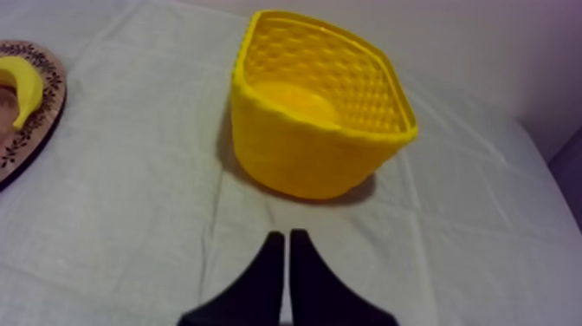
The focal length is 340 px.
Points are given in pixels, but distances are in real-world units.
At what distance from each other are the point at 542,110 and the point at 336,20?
0.60 m

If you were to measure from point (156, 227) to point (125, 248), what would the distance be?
0.03m

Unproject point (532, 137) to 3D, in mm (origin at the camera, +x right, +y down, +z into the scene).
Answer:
(643, -75, 770)

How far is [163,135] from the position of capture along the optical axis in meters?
0.34

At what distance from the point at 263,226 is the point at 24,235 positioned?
22.3 cm

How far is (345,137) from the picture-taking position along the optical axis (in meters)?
0.26

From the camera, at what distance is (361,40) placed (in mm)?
418

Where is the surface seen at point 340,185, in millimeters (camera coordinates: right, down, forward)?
(40, 21, 328)

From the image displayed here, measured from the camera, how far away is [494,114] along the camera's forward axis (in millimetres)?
682

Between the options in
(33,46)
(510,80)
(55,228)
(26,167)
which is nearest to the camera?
(55,228)

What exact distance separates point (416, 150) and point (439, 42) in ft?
0.97

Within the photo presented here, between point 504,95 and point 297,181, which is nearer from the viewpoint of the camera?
point 297,181

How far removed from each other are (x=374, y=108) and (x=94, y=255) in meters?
0.34

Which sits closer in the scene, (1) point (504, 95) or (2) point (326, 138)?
(2) point (326, 138)

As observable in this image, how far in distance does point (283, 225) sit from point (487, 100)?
0.64 m

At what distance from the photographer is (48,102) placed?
293 mm

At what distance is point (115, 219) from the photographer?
0.26m

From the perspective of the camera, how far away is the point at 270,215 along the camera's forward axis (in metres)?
0.32

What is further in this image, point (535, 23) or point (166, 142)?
point (535, 23)

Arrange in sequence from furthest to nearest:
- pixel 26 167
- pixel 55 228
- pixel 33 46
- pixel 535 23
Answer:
pixel 535 23 → pixel 33 46 → pixel 26 167 → pixel 55 228

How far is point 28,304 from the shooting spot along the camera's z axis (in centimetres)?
18.0

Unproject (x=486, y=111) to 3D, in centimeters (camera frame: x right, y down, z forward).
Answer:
(42.1, -12.0, 67.3)

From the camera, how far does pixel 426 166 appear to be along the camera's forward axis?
0.45m
